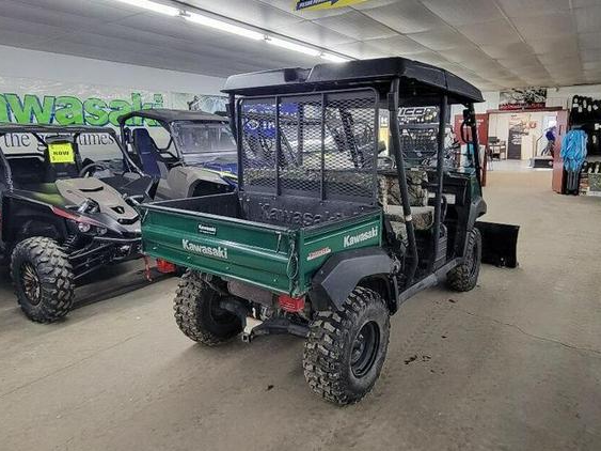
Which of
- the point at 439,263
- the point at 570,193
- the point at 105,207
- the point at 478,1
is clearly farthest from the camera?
the point at 570,193

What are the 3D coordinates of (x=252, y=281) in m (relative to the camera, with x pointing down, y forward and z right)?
(0.30, 2.34, -0.26)

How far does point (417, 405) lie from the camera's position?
2.47 m

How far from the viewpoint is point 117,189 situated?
526 cm

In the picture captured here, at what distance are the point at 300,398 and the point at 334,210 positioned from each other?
1.21 m

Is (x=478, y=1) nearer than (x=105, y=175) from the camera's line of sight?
Yes

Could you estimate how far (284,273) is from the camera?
214 cm

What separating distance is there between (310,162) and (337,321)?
1.16 m

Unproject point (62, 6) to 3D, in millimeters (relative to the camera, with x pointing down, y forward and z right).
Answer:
(-2585, 5231, -2810)

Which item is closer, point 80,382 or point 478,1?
point 80,382

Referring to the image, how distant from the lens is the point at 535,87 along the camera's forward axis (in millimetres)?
15859

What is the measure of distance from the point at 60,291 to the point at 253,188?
1853 millimetres

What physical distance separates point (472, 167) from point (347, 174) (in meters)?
1.99

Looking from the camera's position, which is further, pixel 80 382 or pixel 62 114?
pixel 62 114

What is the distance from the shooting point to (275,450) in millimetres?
2162

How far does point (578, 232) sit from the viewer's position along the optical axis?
661 cm

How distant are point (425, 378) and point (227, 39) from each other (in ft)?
20.0

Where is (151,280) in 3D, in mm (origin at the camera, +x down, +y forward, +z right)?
(597, 4745, -1616)

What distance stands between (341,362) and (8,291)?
3.98 metres

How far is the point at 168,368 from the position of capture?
3.01m

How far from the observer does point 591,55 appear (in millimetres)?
8936

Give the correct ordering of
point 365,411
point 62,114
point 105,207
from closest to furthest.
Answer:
point 365,411 → point 105,207 → point 62,114

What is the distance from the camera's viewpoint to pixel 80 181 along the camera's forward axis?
181 inches
